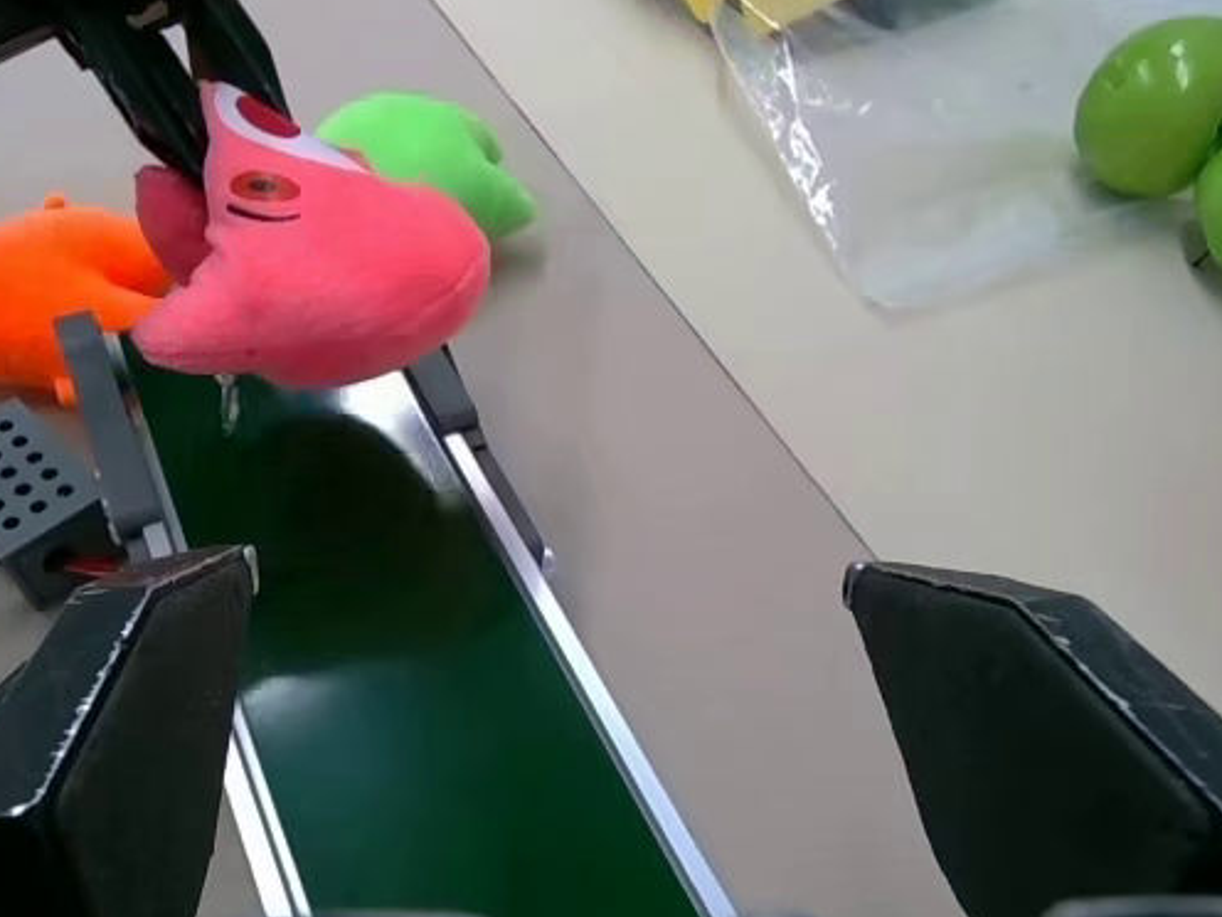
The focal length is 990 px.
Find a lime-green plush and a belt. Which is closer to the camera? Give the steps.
Lime-green plush: at (427, 151), depth ~ 38.2 cm
Belt: at (427, 755), depth ~ 22.3 cm
Depths: 22.3 < 38.2
Closer to the camera: belt
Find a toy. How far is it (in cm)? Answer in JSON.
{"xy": [314, 250], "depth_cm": 21.9}
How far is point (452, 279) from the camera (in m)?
0.226
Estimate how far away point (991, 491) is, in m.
0.346
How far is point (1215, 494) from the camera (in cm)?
34.5
